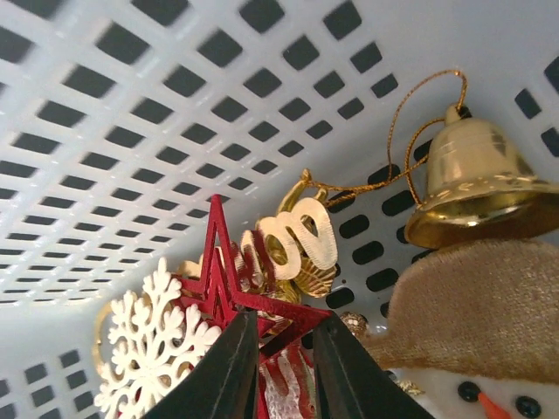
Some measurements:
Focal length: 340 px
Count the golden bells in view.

One bell

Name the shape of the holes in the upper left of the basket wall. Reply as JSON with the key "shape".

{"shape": "rectangular"}

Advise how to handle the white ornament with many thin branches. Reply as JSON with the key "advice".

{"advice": "Grip it gently near its center, since the thin branches could snap or catch on other things."}

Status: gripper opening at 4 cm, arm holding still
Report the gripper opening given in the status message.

4 cm

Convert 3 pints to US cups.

6 cups

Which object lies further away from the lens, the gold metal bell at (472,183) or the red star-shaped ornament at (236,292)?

the red star-shaped ornament

